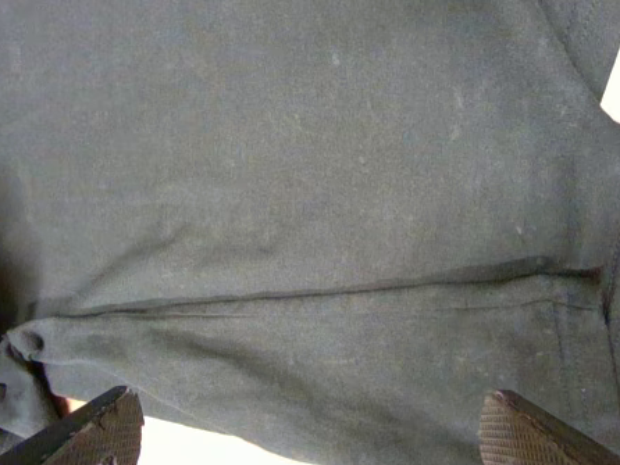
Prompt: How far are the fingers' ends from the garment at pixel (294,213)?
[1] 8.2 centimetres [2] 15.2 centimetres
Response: 2

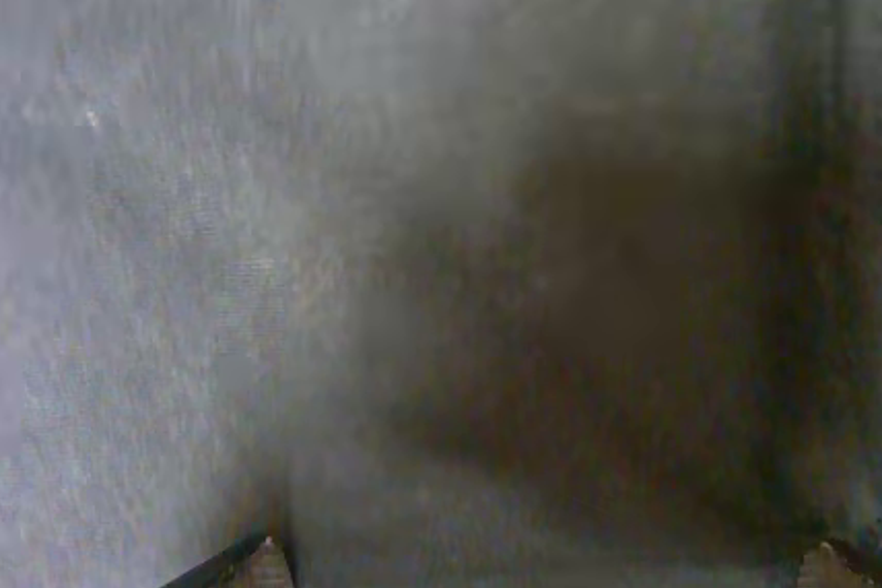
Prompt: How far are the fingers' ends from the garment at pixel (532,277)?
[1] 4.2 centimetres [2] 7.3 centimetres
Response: 1

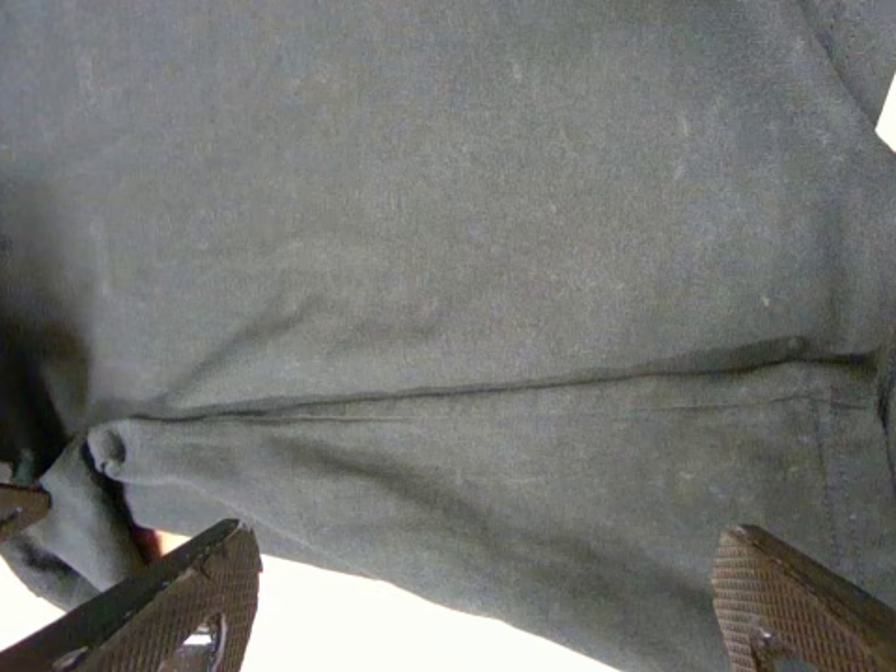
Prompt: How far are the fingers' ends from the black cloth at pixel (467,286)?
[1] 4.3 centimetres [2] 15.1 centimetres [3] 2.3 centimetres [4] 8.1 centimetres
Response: 2

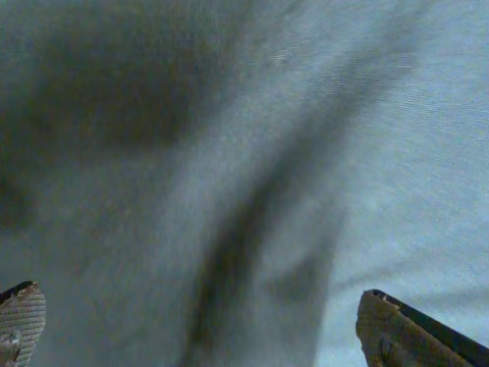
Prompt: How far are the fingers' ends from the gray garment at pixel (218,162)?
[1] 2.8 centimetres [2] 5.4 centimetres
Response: 2

